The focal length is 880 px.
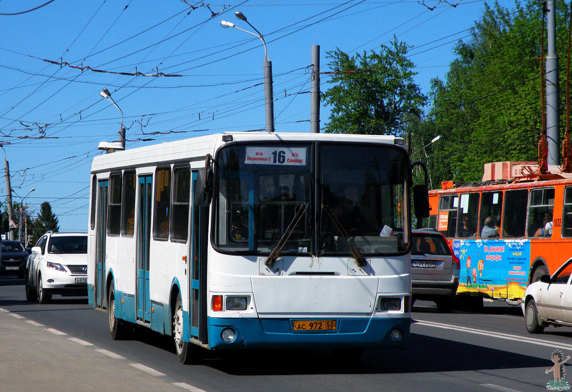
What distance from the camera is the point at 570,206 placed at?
18.0 m

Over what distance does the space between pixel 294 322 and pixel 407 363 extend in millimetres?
2109

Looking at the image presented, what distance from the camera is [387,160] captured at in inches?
390

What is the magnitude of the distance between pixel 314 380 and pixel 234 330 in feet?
3.31

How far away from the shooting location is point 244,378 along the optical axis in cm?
951

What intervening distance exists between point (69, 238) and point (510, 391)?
16.3m

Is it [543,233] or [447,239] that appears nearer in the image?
[543,233]

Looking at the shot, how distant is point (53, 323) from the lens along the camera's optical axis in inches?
637

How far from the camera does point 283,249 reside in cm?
939

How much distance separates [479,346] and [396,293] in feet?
12.1

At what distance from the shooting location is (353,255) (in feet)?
31.2

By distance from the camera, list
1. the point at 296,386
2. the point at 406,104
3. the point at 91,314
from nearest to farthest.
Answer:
1. the point at 296,386
2. the point at 91,314
3. the point at 406,104

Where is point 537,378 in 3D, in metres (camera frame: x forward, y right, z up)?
(9.50, 2.72, -1.97)

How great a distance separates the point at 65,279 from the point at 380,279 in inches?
532

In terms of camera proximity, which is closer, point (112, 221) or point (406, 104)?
point (112, 221)

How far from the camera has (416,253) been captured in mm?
19891

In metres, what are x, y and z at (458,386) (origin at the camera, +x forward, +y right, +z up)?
(8.87, 1.74, -1.93)

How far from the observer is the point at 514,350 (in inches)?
481

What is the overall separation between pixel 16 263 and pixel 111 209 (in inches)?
1073

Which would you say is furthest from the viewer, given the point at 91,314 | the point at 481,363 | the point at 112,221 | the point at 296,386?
the point at 91,314

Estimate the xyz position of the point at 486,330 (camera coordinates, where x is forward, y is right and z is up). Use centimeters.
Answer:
(1532, 350, -236)

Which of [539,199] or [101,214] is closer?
[101,214]

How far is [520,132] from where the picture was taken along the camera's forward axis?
5278 cm
